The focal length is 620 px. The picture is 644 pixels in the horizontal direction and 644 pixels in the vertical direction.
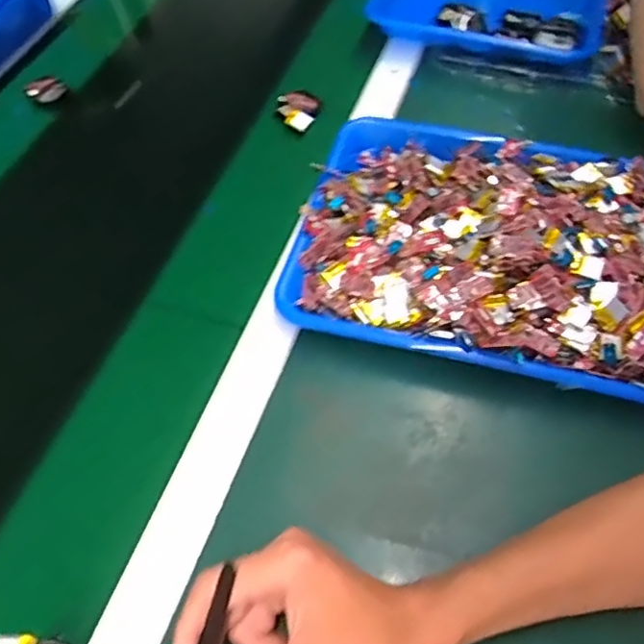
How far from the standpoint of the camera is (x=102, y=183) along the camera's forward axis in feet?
2.438

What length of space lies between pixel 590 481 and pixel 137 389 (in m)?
0.343

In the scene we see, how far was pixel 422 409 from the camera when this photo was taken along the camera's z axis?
0.454m

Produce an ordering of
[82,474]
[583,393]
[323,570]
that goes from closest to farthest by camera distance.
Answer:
[323,570]
[583,393]
[82,474]

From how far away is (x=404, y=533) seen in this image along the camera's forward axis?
1.326 ft

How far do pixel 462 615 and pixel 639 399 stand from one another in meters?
0.203

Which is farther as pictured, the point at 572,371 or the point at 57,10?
the point at 57,10

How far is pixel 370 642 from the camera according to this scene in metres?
0.315

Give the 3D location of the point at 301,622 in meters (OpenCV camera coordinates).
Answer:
(-0.011, 0.154, 0.313)

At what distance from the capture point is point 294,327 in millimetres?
478

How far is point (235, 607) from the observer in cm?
31.8

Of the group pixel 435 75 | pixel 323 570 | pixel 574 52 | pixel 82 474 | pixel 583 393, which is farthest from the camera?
pixel 435 75

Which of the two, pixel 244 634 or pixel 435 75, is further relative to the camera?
pixel 435 75

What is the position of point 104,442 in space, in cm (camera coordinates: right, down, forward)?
(-16.8, 9.4, 48.2)

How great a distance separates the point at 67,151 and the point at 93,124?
62.6 cm

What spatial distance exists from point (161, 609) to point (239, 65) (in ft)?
3.640

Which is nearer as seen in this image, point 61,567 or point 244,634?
point 244,634

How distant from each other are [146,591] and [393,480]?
0.176m

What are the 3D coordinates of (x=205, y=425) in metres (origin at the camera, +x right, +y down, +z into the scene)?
(-0.085, 0.076, 0.454)

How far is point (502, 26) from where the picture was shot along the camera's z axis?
67.8 centimetres

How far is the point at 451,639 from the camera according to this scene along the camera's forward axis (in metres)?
0.323

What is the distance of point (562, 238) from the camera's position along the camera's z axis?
0.473m

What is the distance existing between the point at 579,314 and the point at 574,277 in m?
0.027
